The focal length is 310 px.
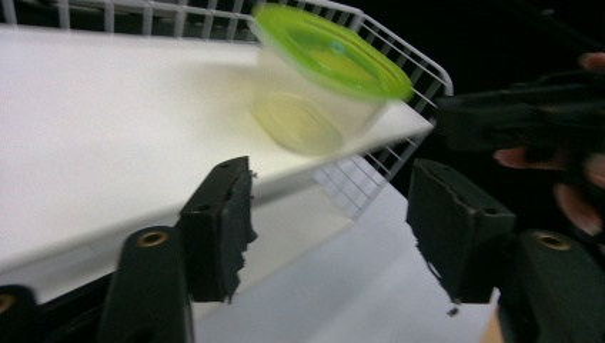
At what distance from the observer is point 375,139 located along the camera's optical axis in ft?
0.917

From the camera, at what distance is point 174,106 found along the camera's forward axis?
18.7 centimetres

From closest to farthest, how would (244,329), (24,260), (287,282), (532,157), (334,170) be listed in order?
(24,260) → (532,157) → (244,329) → (287,282) → (334,170)

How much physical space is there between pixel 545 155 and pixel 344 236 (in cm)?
28.5

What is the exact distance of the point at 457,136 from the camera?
181mm

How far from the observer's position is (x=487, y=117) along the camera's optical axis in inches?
6.77

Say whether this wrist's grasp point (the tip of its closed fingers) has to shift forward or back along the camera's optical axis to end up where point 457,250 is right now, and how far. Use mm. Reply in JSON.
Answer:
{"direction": "back", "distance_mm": 36}

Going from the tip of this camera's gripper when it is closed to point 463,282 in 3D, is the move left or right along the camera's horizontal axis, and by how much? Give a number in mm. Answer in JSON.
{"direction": "right", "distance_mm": 30}

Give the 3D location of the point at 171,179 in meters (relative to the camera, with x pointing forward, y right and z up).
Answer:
(0.154, -0.065, -0.004)

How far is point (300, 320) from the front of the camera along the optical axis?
1.105 feet

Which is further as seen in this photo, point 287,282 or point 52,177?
point 287,282

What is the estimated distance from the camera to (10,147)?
0.419 feet

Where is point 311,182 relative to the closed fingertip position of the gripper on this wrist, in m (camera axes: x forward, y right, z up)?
(0.375, 0.005, -0.009)

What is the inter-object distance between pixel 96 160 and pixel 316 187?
0.364m

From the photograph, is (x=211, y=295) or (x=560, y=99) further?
(x=560, y=99)

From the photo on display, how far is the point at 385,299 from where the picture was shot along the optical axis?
406 mm

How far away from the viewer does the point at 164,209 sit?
0.139 meters

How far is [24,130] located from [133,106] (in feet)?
0.164

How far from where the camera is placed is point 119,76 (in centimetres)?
18.0

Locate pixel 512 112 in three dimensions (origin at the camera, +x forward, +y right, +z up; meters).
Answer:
(0.170, 0.116, 0.033)

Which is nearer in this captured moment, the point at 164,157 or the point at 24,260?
the point at 24,260

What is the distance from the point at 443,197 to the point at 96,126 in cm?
15.9

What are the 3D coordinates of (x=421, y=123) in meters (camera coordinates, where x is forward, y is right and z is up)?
(0.344, 0.132, 0.054)

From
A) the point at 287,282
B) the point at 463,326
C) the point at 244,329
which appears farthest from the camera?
the point at 463,326

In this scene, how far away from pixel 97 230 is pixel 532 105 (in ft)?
0.812

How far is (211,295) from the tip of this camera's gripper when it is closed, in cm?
5.4

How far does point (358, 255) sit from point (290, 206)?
0.120m
